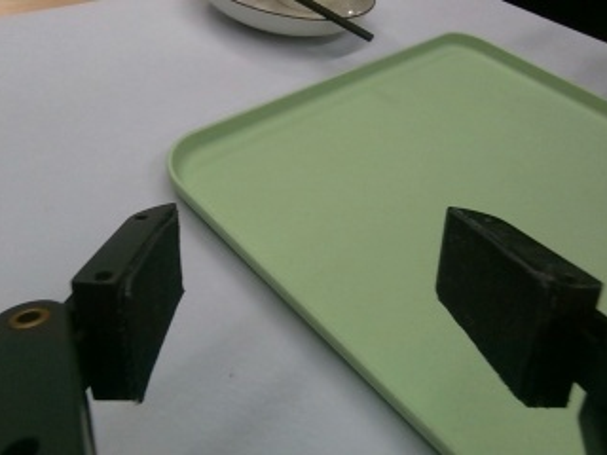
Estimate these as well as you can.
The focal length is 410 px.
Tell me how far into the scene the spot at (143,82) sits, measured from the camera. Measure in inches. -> approximately 12 inches
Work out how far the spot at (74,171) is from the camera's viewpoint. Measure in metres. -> approximately 0.22 metres
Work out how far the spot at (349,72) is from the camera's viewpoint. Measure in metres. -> approximately 0.34 metres
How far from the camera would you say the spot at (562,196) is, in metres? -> approximately 0.30 metres
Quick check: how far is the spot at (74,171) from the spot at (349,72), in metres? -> approximately 0.22 metres
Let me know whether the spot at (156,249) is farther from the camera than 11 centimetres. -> no
